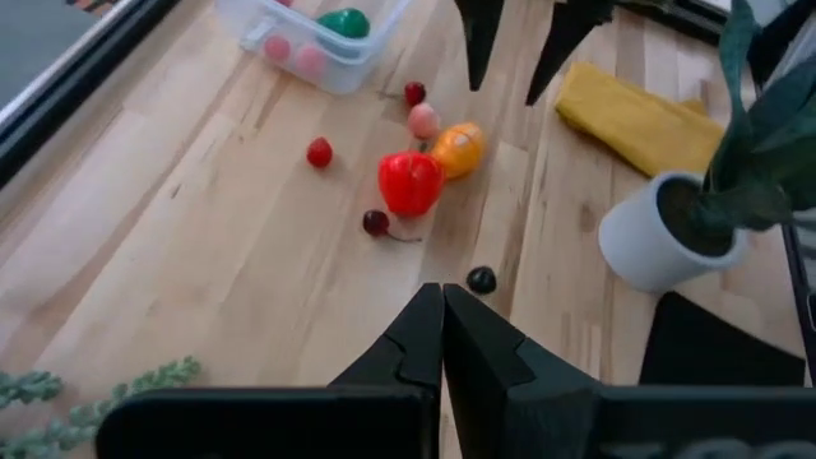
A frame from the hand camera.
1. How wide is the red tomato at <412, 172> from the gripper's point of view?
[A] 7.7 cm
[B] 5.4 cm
B
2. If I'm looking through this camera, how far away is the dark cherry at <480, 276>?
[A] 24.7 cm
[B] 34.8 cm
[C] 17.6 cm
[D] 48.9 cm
B
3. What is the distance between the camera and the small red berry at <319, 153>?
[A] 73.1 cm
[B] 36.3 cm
B
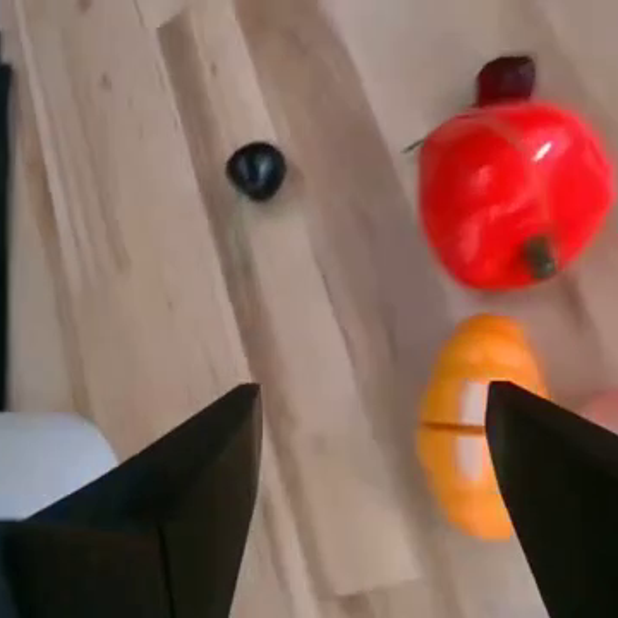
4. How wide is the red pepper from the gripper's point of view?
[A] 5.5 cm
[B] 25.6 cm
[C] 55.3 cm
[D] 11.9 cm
A
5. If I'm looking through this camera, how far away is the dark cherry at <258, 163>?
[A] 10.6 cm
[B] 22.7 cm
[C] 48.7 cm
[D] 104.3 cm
B
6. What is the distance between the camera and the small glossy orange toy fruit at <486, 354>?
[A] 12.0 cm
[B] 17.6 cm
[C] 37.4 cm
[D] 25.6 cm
B
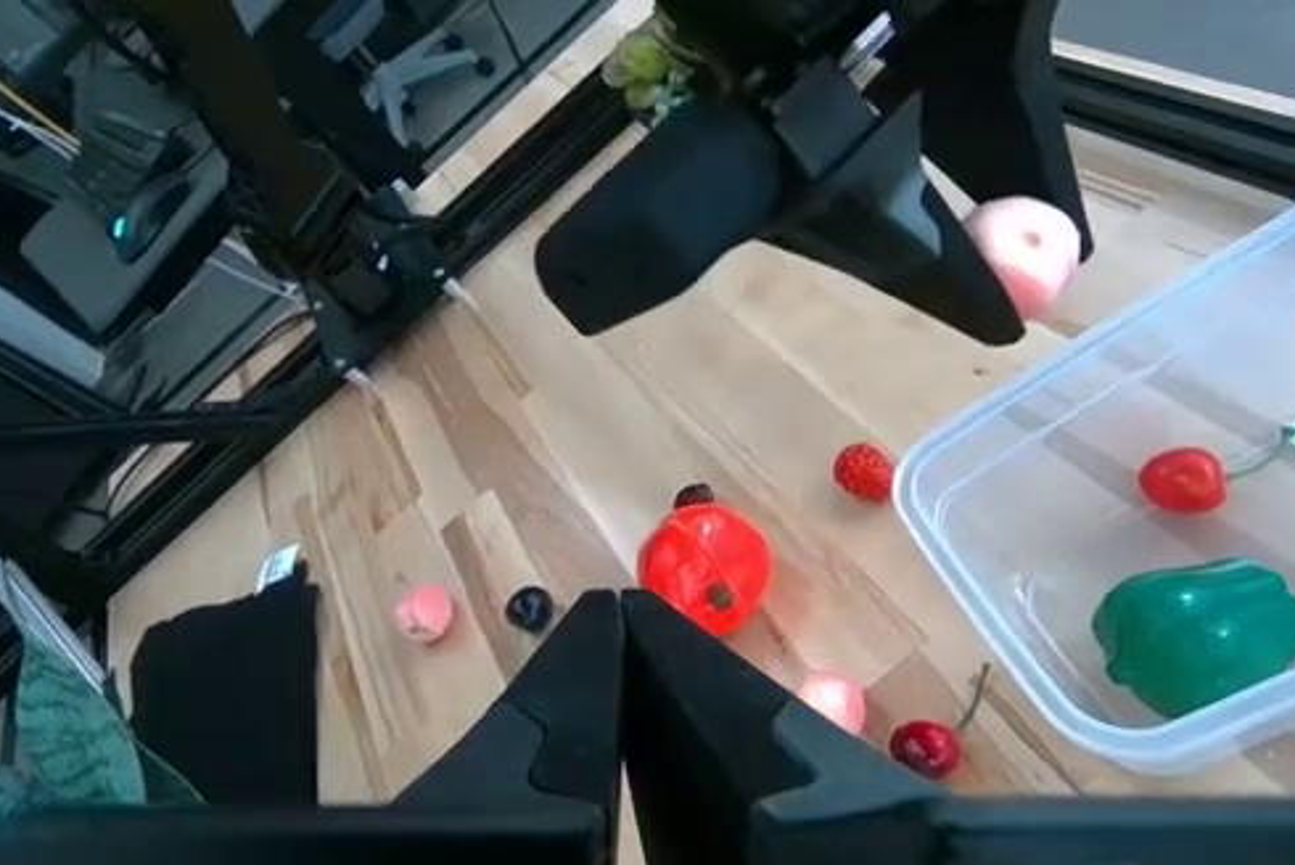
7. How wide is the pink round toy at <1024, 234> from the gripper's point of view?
2.3 cm
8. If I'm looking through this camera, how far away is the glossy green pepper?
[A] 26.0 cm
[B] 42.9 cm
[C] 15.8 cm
A
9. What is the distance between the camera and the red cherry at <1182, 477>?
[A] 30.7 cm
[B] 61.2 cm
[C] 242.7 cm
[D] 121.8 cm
A
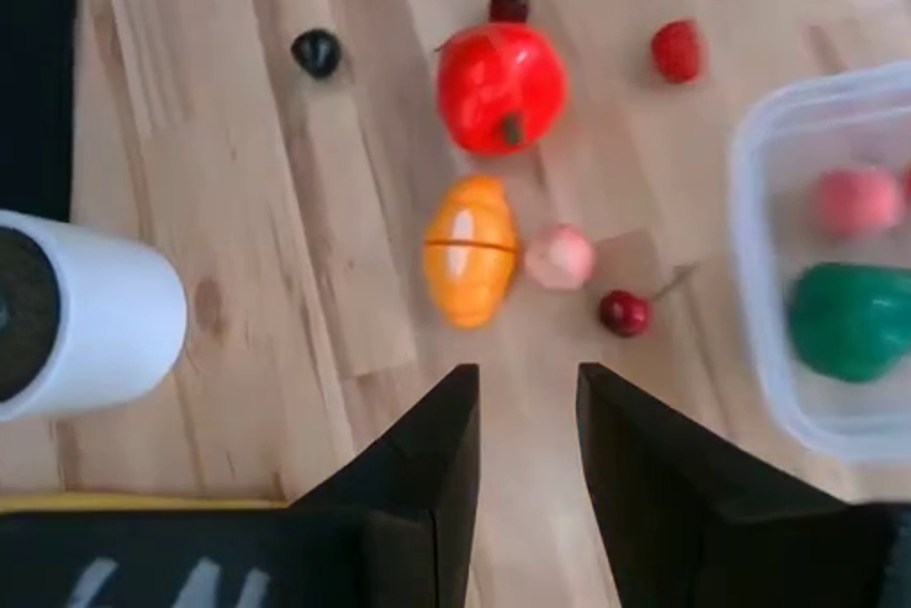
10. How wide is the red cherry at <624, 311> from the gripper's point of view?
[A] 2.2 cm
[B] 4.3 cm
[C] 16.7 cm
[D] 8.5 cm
A
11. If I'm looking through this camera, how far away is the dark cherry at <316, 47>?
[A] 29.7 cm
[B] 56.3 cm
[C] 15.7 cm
A
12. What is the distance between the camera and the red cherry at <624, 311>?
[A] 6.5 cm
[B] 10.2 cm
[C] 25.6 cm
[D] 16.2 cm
C
